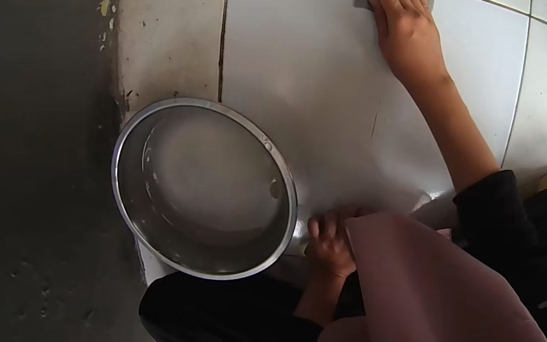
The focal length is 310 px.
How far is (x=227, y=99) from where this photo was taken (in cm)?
37.8

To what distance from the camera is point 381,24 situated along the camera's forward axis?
29.6 cm

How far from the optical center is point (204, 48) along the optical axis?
0.355 meters

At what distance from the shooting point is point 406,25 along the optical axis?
26.6 cm

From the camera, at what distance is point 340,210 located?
38.9cm

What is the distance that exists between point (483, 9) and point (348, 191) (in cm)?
30.3

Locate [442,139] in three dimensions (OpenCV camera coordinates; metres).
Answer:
(0.176, -0.032, 0.289)

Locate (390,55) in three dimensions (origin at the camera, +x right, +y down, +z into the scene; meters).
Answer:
(0.122, -0.123, 0.296)

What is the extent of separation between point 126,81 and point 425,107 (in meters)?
0.382

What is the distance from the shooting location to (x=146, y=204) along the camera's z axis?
1.276 feet

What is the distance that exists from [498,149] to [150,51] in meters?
0.494

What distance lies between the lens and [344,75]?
1.128ft

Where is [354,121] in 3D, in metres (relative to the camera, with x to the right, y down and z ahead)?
(0.097, -0.059, 0.362)

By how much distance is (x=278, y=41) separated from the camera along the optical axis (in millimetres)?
340

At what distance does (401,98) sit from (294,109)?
0.134 metres

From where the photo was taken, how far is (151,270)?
527 mm
